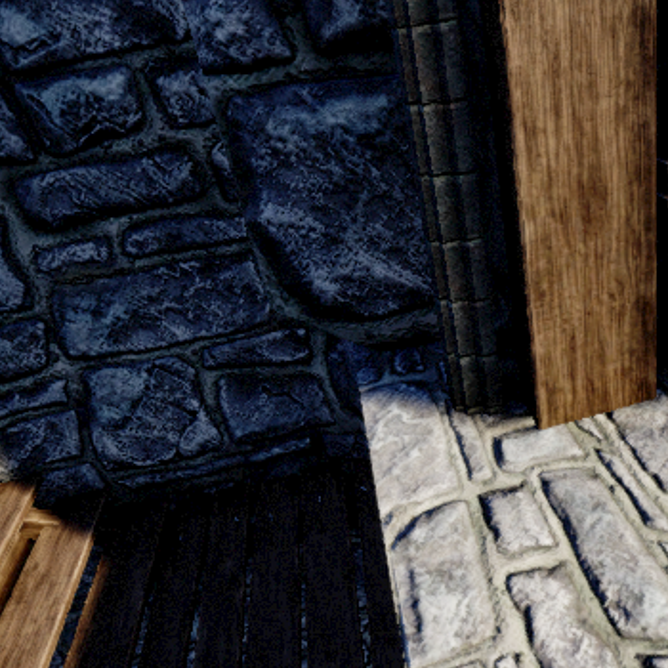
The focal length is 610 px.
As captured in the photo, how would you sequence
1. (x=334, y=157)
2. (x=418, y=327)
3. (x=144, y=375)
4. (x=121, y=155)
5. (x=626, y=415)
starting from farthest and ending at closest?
(x=144, y=375)
(x=121, y=155)
(x=418, y=327)
(x=334, y=157)
(x=626, y=415)

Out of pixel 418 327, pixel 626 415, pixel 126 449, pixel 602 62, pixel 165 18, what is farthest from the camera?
pixel 126 449

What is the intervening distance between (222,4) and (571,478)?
5.16ft

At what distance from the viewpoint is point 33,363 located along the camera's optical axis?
4.01m

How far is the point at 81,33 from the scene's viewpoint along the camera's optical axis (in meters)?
3.06

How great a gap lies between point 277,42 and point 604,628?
1617 millimetres

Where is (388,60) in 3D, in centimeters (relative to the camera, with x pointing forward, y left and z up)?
(169, -16, 81)

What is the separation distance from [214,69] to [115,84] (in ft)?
5.64

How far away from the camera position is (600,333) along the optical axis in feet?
5.19

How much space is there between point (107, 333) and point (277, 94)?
8.44 ft

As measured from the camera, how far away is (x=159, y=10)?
3010mm

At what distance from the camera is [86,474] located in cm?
446

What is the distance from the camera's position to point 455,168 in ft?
4.74

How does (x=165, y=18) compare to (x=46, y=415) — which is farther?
(x=46, y=415)

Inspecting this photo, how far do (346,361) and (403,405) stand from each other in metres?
2.00

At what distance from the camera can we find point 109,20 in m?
3.03

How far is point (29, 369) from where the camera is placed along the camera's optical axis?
13.2 feet

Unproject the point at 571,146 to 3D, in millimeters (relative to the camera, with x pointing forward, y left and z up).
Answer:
(1312, -554, 438)

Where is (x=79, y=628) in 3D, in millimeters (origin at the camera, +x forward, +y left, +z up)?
(3874, 1335, -1538)

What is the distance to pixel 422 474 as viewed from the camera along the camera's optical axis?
172cm

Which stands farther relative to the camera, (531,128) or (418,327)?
(418,327)

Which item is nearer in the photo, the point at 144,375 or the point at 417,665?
the point at 417,665

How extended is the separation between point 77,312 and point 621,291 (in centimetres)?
323
